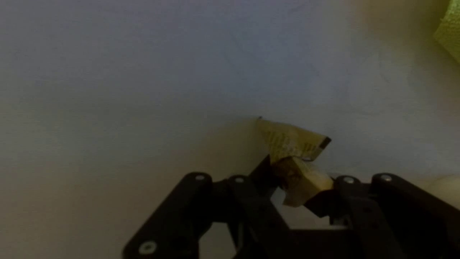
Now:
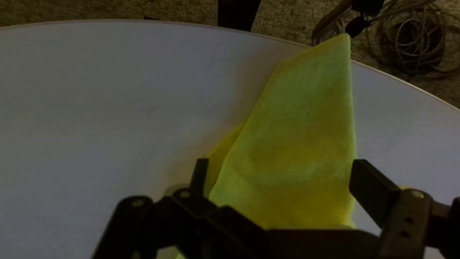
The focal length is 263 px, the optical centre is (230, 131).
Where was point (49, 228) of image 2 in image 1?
[231, 38]
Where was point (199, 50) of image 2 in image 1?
out of view
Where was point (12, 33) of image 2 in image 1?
out of view
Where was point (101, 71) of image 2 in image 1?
out of view
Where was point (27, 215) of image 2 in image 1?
[192, 27]
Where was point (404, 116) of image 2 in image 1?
out of view
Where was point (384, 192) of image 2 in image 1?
on the gripper
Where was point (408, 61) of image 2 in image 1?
out of view
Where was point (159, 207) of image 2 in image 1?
on the gripper
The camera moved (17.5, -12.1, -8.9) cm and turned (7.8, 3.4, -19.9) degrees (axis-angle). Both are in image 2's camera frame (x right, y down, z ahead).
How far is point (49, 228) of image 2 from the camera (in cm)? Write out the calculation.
Match in image 1: (231, 38)
Lens distortion: small
With the camera's turn undone = (231, 38) rotated by (-7.8, -3.4, 19.9) degrees = (240, 79)
Parallax in x = 240 - 49 = 191 px
Pixels from centre = 240 - 230 = 10 px
Depth = (focal length × move right - pixels from centre × move ahead) / parallax = (263 × 17.5 - 10 × (-8.9)) / 191 = (4602.5 - (-89)) / 191 = 4691.5 / 191 = 24.6 cm
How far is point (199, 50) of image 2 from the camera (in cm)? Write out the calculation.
Match in image 1: out of view, so can't triangulate
Estimated depth ≈ 23.8 cm
